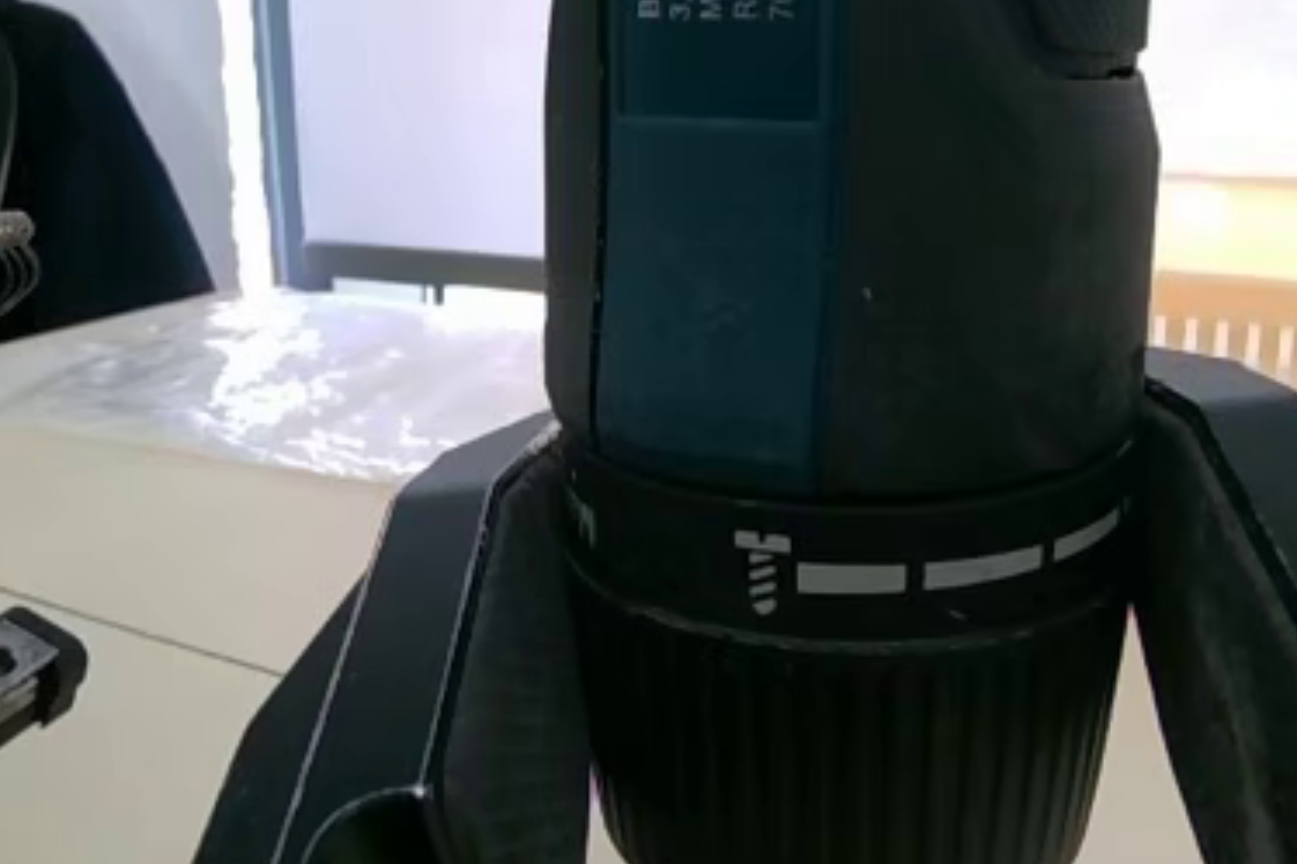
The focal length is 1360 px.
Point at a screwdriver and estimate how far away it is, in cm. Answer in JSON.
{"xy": [858, 46], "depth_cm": 7.1}
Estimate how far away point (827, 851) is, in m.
0.087
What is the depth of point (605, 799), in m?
0.097
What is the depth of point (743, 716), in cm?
8.4
